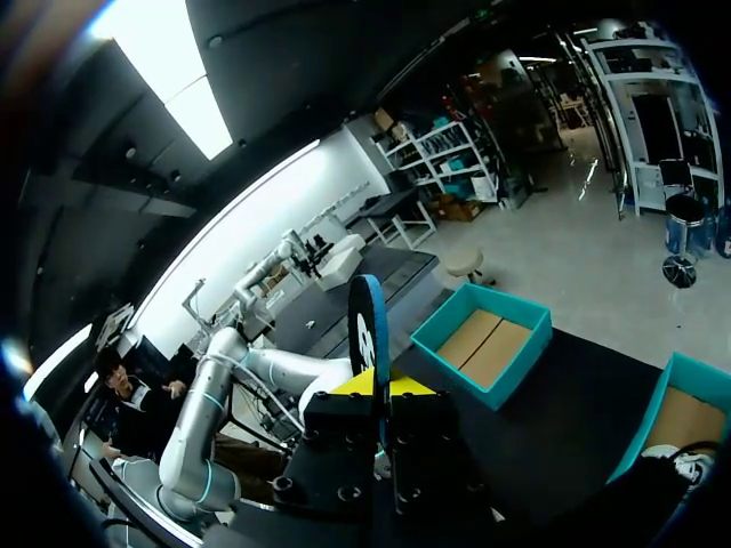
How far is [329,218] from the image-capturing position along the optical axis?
3.900 metres

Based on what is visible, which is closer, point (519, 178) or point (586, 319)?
point (586, 319)

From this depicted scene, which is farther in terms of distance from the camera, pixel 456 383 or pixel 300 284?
pixel 300 284

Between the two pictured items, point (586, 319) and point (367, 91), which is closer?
point (586, 319)

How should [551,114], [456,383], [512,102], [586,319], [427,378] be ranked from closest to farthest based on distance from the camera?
[456,383]
[427,378]
[586,319]
[551,114]
[512,102]

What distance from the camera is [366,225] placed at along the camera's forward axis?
15.633ft

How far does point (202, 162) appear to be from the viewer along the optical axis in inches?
113.04

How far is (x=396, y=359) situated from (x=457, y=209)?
302.5 cm

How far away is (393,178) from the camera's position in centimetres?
433.6

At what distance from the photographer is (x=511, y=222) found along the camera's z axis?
2708 millimetres

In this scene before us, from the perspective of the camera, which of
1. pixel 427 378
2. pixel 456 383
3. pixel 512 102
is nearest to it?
pixel 456 383

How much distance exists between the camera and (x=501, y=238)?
2.574 metres

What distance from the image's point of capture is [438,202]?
12.301 feet

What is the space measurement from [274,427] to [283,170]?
4256 mm

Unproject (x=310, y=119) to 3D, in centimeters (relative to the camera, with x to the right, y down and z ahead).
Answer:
(-147.0, -324.4, 385.4)

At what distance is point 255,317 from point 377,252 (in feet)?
10.127

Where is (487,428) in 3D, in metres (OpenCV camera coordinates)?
(0.286, 0.408, 0.528)

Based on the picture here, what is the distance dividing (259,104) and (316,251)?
270.2 cm

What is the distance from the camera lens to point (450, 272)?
185.6 cm

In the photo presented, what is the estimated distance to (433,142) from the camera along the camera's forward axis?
10.576 feet

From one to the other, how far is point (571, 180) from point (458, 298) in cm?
330.9

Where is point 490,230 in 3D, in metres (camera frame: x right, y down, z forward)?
(1.390, -0.664, 2.856)

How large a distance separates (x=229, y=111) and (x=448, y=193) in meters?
3.766
